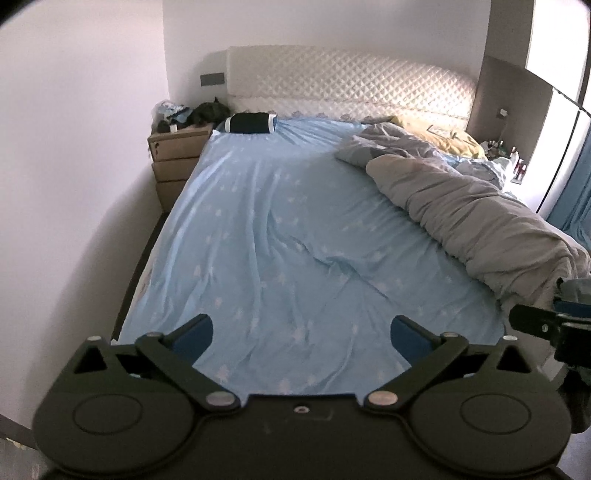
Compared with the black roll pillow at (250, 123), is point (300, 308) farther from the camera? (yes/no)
no

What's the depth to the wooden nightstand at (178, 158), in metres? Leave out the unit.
1.440

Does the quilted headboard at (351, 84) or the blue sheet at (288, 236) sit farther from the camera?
quilted headboard

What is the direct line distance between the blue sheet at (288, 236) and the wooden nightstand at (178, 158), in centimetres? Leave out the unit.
106.9

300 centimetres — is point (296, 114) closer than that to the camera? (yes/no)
yes

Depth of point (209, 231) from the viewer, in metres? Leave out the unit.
0.805

